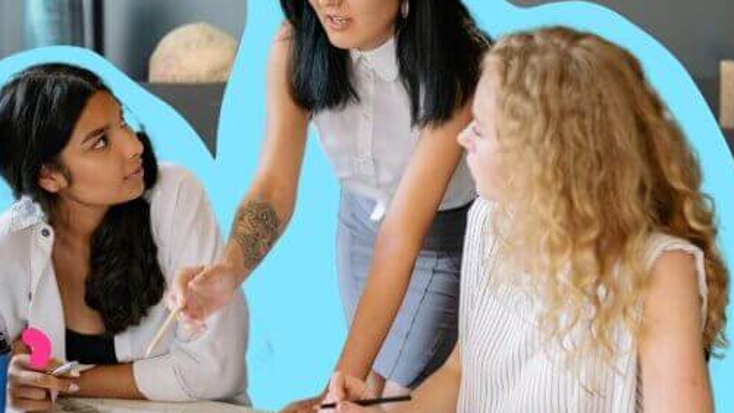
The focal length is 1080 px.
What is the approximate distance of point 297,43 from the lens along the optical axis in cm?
189

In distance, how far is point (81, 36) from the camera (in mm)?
2095

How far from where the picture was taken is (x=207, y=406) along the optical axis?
1.74m

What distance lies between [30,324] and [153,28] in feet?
1.96

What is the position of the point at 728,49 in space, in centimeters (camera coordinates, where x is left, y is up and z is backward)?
(-57, 25, -172)

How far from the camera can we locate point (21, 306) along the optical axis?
193 cm

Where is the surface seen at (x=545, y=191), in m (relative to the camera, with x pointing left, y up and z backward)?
(-0.24, 0.02, -1.44)

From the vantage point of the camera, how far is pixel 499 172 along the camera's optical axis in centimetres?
151

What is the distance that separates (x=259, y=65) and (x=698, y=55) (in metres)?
0.76

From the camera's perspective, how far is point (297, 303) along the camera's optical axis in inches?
77.9

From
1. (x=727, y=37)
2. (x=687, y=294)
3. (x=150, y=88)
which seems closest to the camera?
(x=687, y=294)

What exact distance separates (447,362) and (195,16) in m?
0.81

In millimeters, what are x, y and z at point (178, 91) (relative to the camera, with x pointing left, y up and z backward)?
(355, 215, -2019)

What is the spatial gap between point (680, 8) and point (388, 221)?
0.59 m

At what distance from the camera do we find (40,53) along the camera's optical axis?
6.88ft

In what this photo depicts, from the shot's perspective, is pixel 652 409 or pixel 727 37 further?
pixel 727 37

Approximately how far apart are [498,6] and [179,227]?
2.27ft

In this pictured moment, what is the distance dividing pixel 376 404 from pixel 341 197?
474mm

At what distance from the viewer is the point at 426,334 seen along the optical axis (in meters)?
1.85

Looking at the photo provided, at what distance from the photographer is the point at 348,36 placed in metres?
1.81

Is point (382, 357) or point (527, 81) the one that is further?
point (382, 357)

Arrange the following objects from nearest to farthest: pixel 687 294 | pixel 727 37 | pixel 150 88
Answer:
pixel 687 294 < pixel 727 37 < pixel 150 88

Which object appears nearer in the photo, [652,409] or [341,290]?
[652,409]
